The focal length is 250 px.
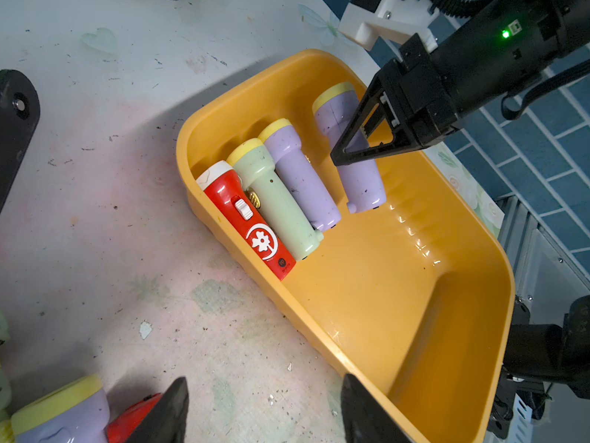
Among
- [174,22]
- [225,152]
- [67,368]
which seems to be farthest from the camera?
[174,22]

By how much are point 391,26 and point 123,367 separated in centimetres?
33.4

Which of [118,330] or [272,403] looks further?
[272,403]

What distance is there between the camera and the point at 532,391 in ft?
1.253

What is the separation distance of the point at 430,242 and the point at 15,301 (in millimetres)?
445

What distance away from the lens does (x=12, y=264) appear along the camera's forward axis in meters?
0.162

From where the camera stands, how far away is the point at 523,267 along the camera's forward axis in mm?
490

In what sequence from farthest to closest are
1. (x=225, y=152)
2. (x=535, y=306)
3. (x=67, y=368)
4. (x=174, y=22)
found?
1. (x=535, y=306)
2. (x=174, y=22)
3. (x=225, y=152)
4. (x=67, y=368)

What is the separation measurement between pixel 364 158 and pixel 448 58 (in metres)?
0.083

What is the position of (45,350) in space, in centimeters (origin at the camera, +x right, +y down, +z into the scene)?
(-18.3, 8.8, 15.6)

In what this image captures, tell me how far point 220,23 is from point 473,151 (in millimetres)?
507

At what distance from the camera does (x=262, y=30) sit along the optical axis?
37.8cm

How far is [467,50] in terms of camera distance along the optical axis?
0.193 meters

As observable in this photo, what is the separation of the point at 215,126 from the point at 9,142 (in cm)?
16.0

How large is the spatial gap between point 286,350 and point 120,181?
220 millimetres

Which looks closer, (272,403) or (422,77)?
(422,77)

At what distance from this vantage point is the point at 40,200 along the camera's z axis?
0.602 ft

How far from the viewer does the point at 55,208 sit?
18.7 centimetres

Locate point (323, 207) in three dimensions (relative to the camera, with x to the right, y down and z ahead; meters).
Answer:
(0.027, -0.012, 0.265)

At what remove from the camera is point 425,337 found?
0.323 meters

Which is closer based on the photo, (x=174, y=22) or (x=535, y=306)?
(x=174, y=22)

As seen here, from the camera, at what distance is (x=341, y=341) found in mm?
269

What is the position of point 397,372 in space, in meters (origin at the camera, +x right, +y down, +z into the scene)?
(0.116, 0.162, 0.292)
